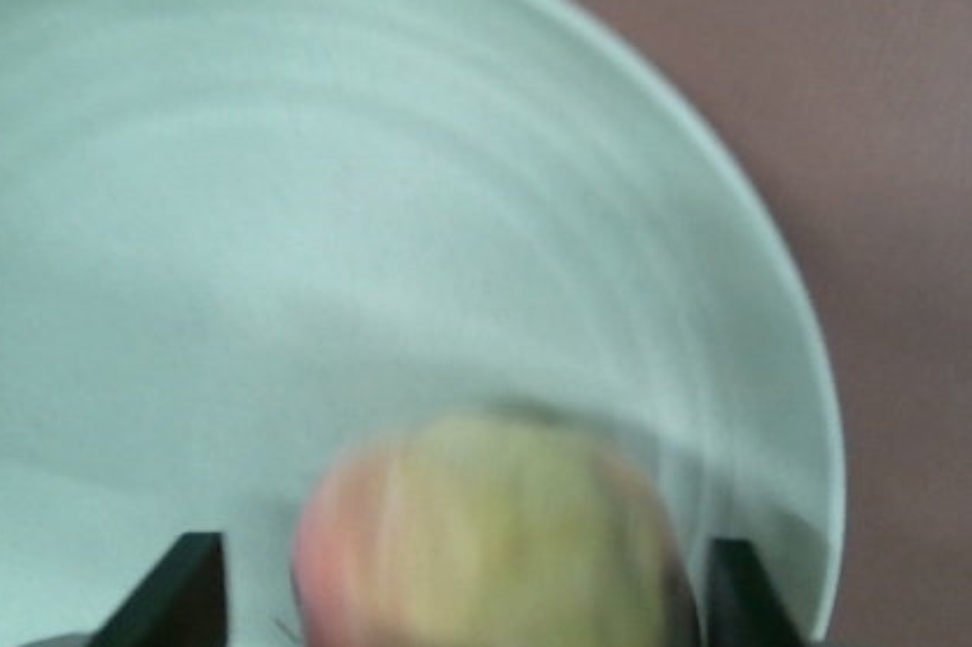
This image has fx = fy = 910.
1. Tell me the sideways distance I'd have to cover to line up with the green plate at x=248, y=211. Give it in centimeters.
left 4.5cm
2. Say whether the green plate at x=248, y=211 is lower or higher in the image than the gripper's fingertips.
higher
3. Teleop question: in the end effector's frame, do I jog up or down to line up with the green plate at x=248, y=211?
up
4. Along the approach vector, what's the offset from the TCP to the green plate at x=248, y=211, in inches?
0.8in
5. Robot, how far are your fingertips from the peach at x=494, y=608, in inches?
1.2in
